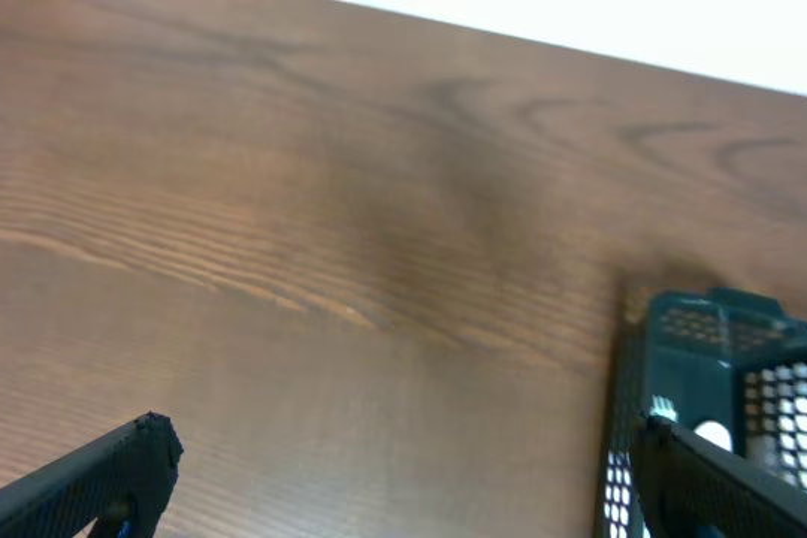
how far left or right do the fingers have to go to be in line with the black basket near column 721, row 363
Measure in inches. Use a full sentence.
Centering the tool tip on the black basket near column 721, row 363 calls for a sideways translation of 10.6 inches right.

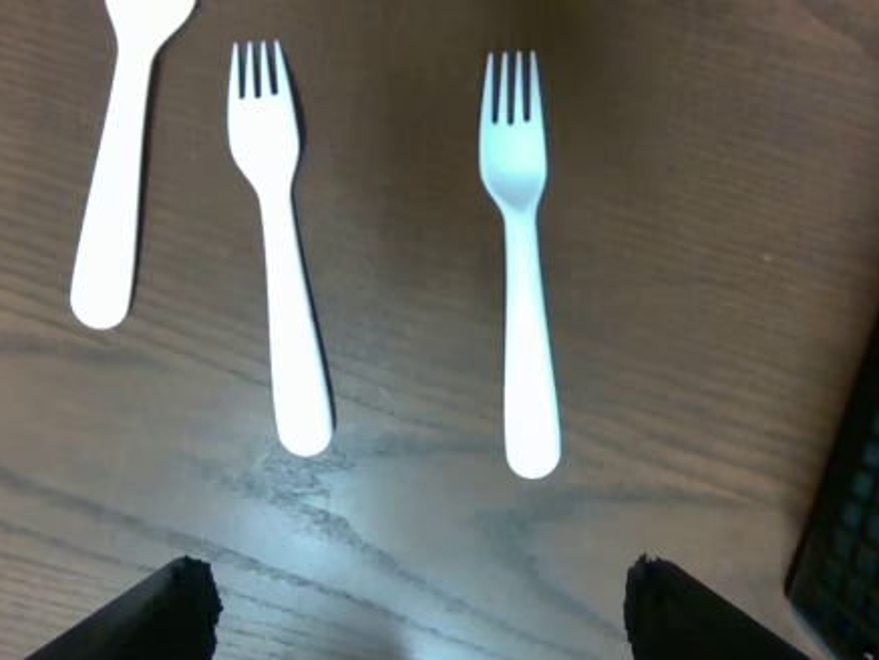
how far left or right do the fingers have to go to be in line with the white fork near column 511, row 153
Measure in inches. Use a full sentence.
Centering the tool tip on the white fork near column 511, row 153 calls for a sideways translation of 1.4 inches right.

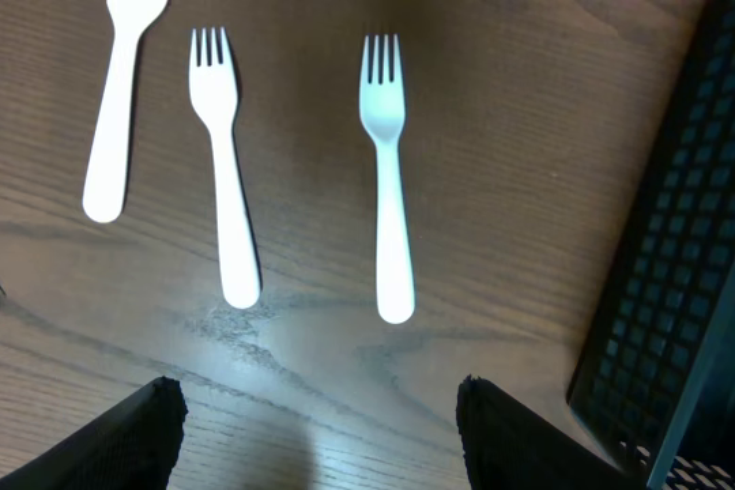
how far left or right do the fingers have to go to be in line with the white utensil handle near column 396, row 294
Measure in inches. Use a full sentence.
Centering the tool tip on the white utensil handle near column 396, row 294 calls for a sideways translation of 1.9 inches right.

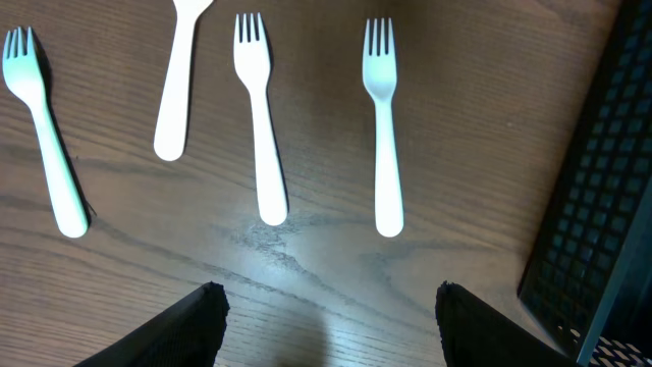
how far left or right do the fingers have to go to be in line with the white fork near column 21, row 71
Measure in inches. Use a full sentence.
Centering the tool tip on the white fork near column 21, row 71 calls for a sideways translation of 8.7 inches left.

